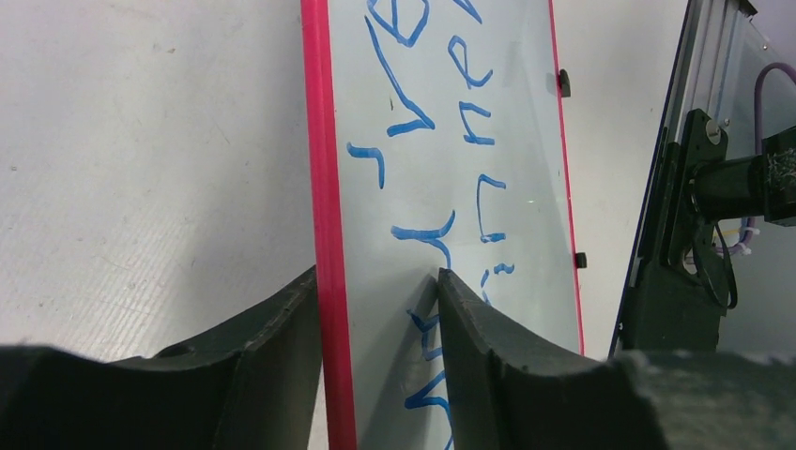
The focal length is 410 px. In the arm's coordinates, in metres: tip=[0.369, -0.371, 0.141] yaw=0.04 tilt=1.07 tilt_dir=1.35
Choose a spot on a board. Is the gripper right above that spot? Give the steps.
Board: at (440, 185)
Where the gripper would land: (381, 276)
Error right in the picture ~ 0.026 m
Error up in the picture ~ 0.037 m
Picture right, in the arm's axes = (cos(yaw), sin(yaw)) = (cos(0.04), sin(0.04)) = (0.999, 0.040)
Picture up, in the arm's axes = (-sin(yaw), cos(yaw)) = (-0.040, 0.999)
Move = error right * picture right + error up * picture up = 0.026 * (0.999, 0.040) + 0.037 * (-0.040, 0.999) = (0.024, 0.038) m
Goal = tip + move = (0.369, -0.371) + (0.024, 0.038) = (0.393, -0.333) m
Distance to move = sqrt(0.024**2 + 0.038**2) = 0.045 m
Lined up (within 0.02 m)? 0.045 >= 0.02, so no
